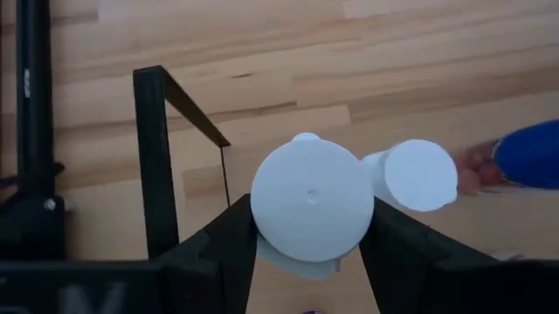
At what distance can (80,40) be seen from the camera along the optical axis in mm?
309

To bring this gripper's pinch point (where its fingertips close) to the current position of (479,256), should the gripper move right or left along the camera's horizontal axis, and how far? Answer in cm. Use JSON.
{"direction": "right", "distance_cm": 3.4}

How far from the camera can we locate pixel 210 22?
12.25 inches

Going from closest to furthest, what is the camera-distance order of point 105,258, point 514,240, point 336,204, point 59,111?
point 336,204 → point 514,240 → point 105,258 → point 59,111

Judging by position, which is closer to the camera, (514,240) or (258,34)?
(514,240)

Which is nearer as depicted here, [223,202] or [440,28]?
[223,202]

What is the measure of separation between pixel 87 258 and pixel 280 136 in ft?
0.730

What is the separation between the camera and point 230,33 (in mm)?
309

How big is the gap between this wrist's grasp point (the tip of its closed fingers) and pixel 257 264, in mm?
137

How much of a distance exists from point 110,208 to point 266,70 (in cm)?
21.2

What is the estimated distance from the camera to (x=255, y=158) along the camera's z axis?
0.934 ft

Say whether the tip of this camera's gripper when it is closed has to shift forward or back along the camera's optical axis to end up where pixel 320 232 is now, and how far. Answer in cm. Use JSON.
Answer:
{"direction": "back", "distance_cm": 2.2}

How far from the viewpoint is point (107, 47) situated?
0.308m

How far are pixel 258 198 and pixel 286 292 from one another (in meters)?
0.162

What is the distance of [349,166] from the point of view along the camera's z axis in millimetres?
90

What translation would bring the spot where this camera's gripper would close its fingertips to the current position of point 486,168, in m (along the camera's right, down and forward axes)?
(0.123, -0.013, 0.072)

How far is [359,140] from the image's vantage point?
0.286 metres

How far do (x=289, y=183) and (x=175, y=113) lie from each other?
0.240 metres

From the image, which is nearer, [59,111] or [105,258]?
[105,258]

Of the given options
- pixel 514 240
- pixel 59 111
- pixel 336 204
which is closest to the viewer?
pixel 336 204

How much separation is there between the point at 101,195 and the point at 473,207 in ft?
1.126

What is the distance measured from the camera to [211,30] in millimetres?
310

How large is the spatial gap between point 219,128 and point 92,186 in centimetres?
14.1

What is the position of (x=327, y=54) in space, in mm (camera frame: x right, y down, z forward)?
(50, -113, 303)

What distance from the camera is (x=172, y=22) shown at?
0.312 m

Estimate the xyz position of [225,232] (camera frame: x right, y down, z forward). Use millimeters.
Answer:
(-14, 19, 73)

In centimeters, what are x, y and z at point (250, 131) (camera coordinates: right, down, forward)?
(-3.2, -2.9, 29.0)
